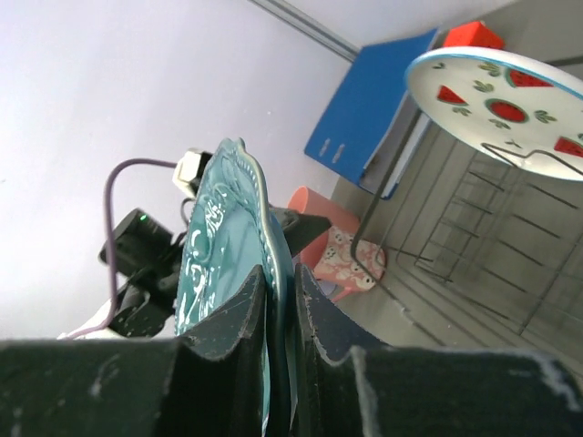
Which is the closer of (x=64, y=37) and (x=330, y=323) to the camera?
(x=330, y=323)

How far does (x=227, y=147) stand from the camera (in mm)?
199

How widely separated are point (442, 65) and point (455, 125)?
0.12 m

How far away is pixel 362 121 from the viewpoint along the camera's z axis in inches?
26.72

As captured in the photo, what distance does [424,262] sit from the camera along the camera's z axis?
1.663 ft

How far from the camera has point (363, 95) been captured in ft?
2.36

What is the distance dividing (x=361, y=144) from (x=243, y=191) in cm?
49.8

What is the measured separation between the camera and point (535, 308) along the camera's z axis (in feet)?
1.13

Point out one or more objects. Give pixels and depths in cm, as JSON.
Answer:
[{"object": "plate", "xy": [222, 228], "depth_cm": 22.6}]

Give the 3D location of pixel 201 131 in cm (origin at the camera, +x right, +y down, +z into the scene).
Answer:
(-20.5, -20.6, 81.6)

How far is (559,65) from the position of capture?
16.69 inches

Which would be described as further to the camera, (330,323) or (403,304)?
(403,304)

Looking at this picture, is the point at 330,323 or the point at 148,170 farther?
the point at 148,170

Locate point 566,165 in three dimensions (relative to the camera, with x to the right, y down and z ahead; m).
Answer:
(0.258, -0.053, 0.331)

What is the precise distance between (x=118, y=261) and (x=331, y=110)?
23.81 inches

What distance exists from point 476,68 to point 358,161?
33.2cm

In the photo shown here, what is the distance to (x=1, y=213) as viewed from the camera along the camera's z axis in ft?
2.37

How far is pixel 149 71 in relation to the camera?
0.76m
